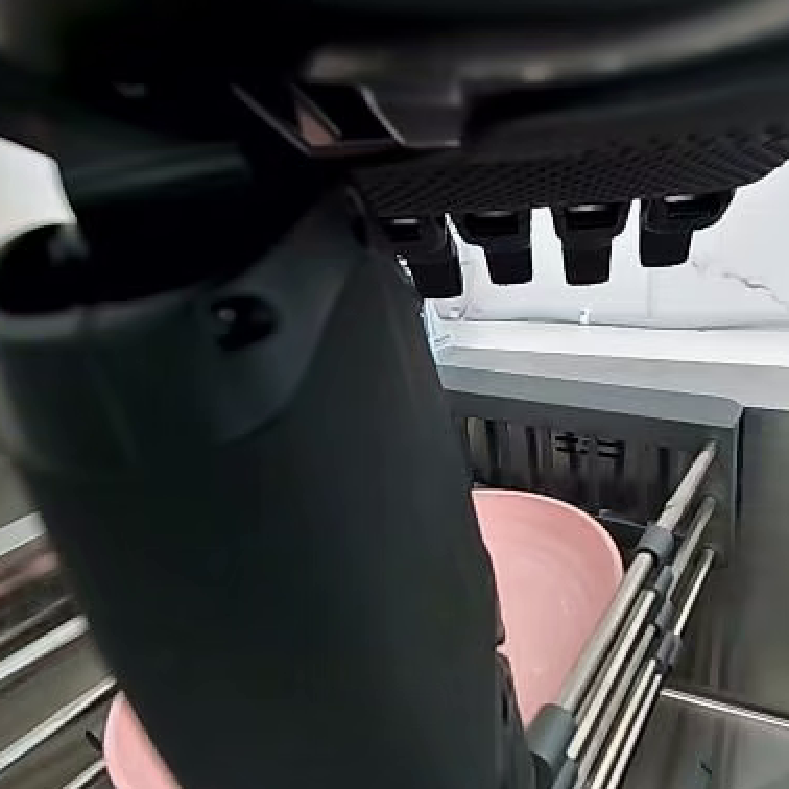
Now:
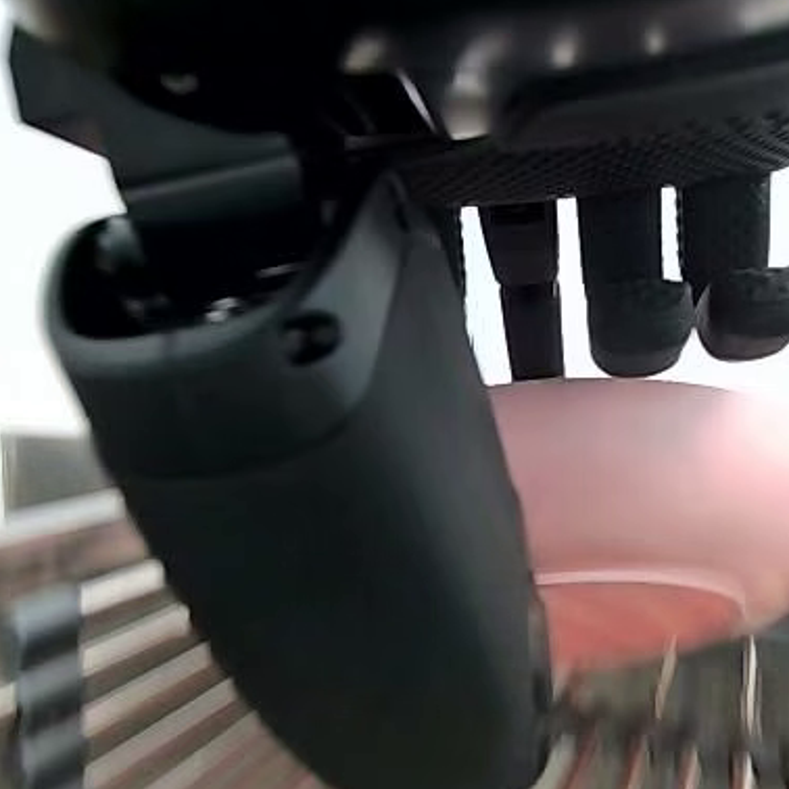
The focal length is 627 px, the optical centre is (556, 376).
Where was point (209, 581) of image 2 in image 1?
on the gripper
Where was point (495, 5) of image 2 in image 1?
on the gripper
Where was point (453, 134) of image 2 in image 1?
on the gripper
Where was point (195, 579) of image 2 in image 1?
on the gripper
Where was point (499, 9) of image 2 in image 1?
on the gripper
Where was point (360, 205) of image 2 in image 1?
on the gripper
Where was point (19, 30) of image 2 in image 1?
on the gripper
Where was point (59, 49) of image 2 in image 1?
on the gripper
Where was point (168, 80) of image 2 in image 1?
on the gripper
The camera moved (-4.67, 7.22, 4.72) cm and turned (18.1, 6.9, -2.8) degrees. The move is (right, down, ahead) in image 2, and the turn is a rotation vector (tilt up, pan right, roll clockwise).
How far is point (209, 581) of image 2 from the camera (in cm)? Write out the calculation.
Same point in image 1: it moves with the camera, so can't triangulate
Estimated depth ~ 5.2 cm
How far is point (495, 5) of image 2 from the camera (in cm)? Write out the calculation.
Same point in image 1: it moves with the camera, so can't triangulate
Estimated depth ~ 4.3 cm
